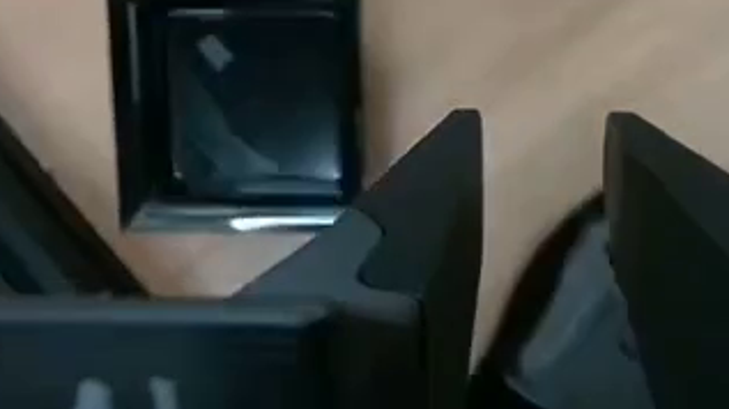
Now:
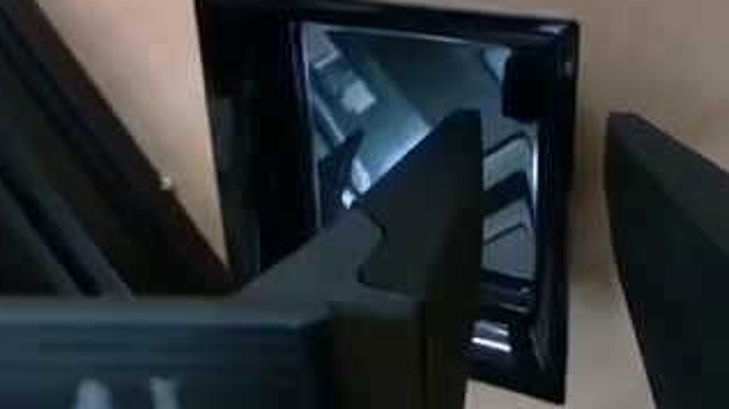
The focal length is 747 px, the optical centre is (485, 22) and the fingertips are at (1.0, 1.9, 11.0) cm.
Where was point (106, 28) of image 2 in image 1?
out of view
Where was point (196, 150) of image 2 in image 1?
[80, 136]
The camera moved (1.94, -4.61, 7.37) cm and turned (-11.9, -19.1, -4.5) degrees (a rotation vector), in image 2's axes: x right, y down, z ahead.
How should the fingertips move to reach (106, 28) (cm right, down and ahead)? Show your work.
Match in image 1: out of view, so can't triangulate
Depth ≈ 14.7 cm
Right of the camera = (x - centre x) * depth / focal length = (106 - 485) * 14.7 / 747 = -7.5 cm
Down from the camera = (y - centre y) * depth / focal length = (28 - 22) * 14.7 / 747 = 0.1 cm
From the fingertips = (right, down, depth) - fingertips = (-7.5, 0.1, 14.7) - (1.0, 1.9, 11.0) = (-8.5, -1.8, 3.7) cm
Between the fingers? no
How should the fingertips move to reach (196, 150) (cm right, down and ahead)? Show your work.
Match in image 1: (80, 136)
Lens distortion: small
Without the rotation = (80, 136) rotated by (11.9, 19.1, 4.5) degrees = (363, -44)
Shift in y = -44 - 150 = -194 px
Pixels from centre = -44 - 22 = -66 px
Depth = (focal length * move down - pixels from centre * move ahead) / shift = (747 * (-4.61) - (-66) * 7.37) / (-194) = (-3443.67 - (-486.42)) / (-194) = -2957.25 / (-194) = 15.2 cm
Right of the camera = (x - centre x) * depth / focal length = (196 - 485) * 15.2 / 747 = -5.9 cm
Down from the camera = (y - centre y) * depth / focal length = (150 - 22) * 15.2 / 747 = 2.6 cm
From the fingertips = (right, down, depth) - fingertips = (-5.9, 2.6, 15.2) - (1.0, 1.9, 11.0) = (-6.9, 0.7, 4.2) cm
Between the fingers? no
